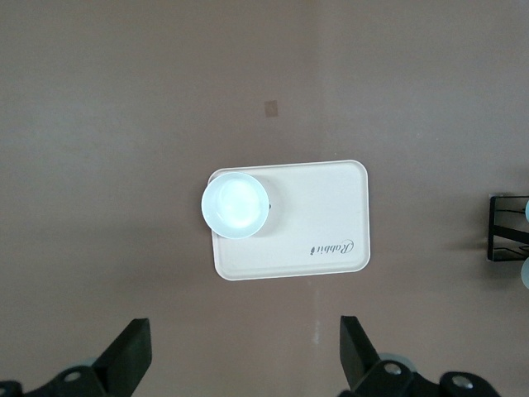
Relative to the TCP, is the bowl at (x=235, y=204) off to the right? no
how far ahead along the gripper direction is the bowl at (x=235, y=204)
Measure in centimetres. 44.4 centimetres
